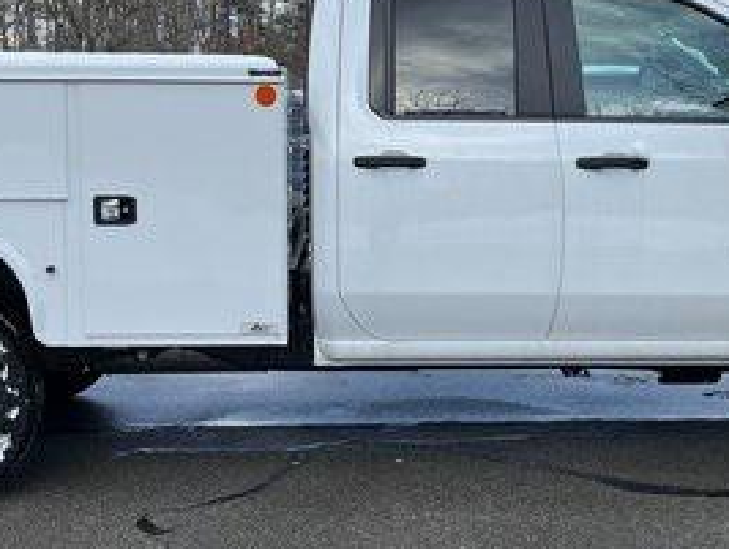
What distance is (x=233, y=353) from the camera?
572 centimetres

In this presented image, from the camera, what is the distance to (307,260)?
568 centimetres

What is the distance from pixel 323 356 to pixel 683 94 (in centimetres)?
183

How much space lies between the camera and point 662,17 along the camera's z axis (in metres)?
5.52

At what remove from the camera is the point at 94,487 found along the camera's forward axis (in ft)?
19.6

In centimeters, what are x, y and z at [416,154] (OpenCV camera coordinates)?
(21, -48, 542)

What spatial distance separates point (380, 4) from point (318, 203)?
86cm

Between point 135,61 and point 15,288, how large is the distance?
112 centimetres

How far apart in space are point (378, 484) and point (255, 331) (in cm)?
91

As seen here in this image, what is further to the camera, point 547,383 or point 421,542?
point 547,383

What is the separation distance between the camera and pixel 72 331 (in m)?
5.54

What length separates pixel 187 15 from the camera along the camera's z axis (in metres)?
37.8

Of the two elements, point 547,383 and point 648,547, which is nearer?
point 648,547

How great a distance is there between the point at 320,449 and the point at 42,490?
4.32 ft

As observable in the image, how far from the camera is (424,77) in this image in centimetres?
553

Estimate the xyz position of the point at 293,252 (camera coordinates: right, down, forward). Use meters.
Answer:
(-0.29, -0.09, 5.71)

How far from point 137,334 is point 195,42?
3265 cm

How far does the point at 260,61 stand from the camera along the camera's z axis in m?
5.29

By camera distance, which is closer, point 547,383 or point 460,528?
point 460,528

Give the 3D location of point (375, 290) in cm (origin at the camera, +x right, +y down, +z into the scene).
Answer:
(5, 7, 554)

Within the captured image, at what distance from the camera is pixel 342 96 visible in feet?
18.1
